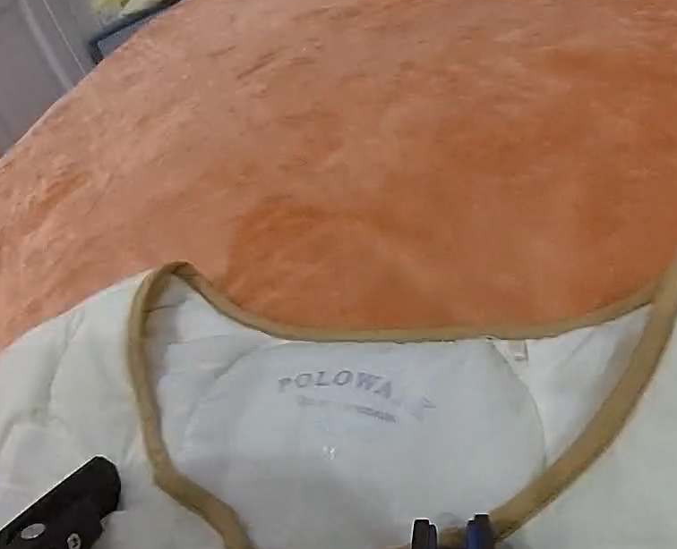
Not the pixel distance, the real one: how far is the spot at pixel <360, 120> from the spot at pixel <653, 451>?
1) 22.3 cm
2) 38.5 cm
1) 22.3 cm
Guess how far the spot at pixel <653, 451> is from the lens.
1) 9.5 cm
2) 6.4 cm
1) 9.5 cm
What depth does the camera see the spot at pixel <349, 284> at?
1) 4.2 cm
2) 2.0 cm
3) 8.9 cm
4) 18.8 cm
4) 18.8 cm
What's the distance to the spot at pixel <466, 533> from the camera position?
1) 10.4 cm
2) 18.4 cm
1) 10.4 cm
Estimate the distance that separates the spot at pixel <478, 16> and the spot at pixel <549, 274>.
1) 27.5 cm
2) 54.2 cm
1) 27.5 cm
